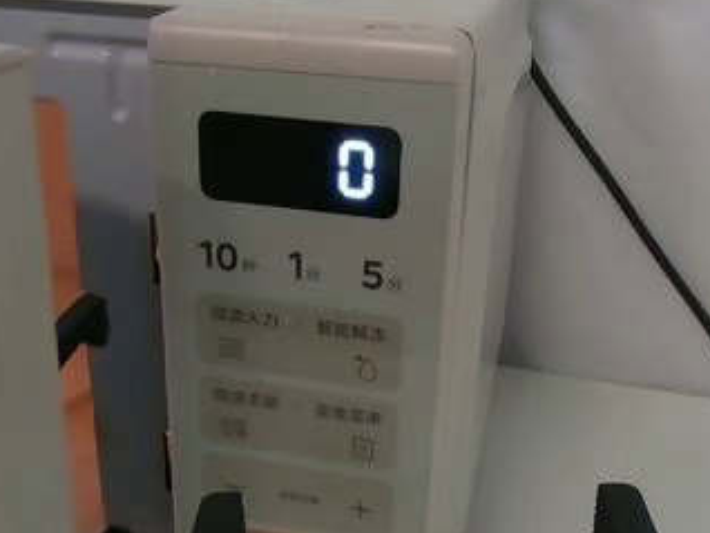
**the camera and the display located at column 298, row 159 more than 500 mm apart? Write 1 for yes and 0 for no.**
0

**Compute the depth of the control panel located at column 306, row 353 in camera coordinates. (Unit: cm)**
24.1 cm

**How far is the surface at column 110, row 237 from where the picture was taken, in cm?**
24.5 cm

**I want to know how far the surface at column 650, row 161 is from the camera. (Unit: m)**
0.483 m

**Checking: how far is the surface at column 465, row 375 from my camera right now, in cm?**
28.0 cm

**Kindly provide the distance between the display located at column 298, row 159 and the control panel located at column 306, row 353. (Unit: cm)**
5.5 cm

